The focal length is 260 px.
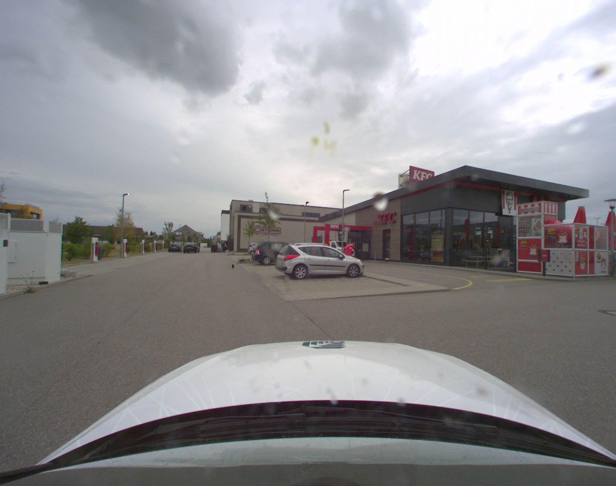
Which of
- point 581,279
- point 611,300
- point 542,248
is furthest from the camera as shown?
point 542,248

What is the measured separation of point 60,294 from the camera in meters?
8.20

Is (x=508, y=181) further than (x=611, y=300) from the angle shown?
Yes

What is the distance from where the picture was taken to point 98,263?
64.8 feet

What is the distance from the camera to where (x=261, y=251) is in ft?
58.3

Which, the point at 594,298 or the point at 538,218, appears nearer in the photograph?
the point at 594,298

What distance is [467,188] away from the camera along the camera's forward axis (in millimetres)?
18155

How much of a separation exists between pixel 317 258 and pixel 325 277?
1.04 meters

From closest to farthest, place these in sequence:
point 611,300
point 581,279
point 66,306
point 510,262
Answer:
point 66,306, point 611,300, point 581,279, point 510,262

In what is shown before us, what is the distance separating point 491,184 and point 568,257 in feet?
28.4

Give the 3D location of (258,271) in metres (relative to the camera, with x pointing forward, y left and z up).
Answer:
(13.92, 2.58, -1.49)

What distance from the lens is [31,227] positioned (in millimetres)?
9519

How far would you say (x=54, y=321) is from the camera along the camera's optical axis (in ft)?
17.3

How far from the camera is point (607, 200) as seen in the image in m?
13.4

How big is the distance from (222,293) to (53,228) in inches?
295

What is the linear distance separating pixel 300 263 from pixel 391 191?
15.4 metres

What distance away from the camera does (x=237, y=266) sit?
56.1 ft

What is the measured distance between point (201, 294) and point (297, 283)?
11.1 ft

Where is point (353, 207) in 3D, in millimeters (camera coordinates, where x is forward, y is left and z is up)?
(29736, -5303, 4065)

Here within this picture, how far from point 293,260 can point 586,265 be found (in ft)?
45.2

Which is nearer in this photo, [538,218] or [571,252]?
[571,252]

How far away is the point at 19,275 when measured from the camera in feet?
30.8

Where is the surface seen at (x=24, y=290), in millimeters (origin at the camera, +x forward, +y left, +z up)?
(8347, 8588, -1410)
